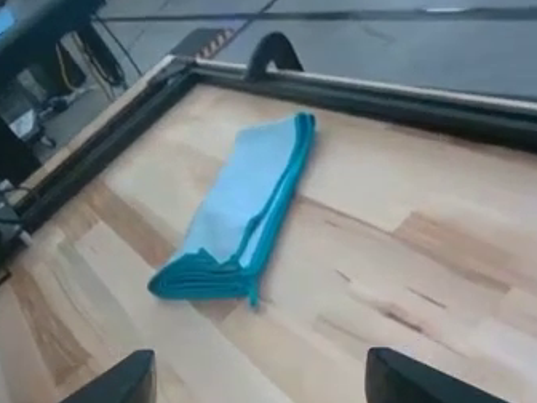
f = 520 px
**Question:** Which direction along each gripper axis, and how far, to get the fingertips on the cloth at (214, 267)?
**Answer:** 8 millimetres left / 77 millimetres down / 281 millimetres forward

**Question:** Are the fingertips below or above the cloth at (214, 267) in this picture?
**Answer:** below

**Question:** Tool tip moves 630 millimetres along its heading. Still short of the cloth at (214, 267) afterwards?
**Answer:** no

